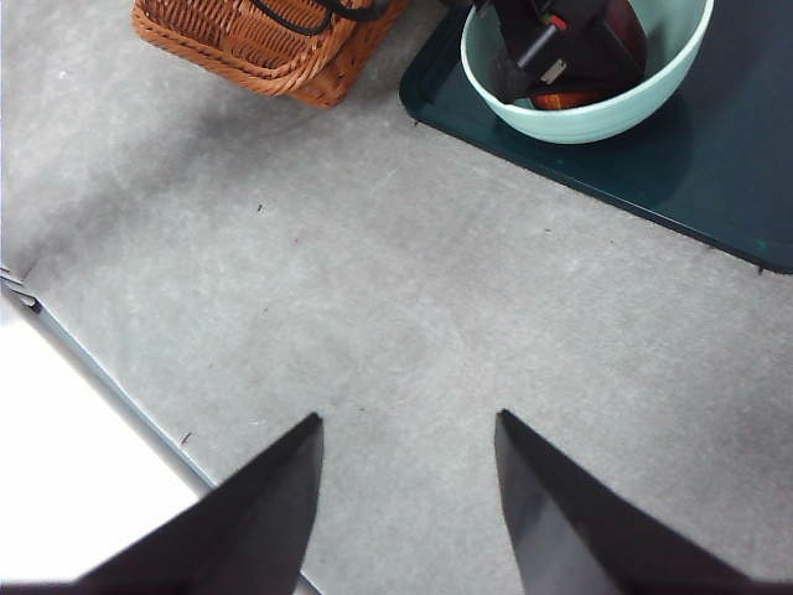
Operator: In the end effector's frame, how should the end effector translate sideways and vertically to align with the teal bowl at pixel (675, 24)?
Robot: Right 13.7 centimetres, up 9.8 centimetres
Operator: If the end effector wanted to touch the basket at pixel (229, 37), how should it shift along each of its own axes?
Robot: Left 13.8 centimetres, up 10.1 centimetres, forward 38.0 centimetres
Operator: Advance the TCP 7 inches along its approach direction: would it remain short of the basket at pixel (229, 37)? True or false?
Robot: True
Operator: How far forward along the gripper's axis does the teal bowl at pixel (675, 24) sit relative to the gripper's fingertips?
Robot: 21.3 centimetres
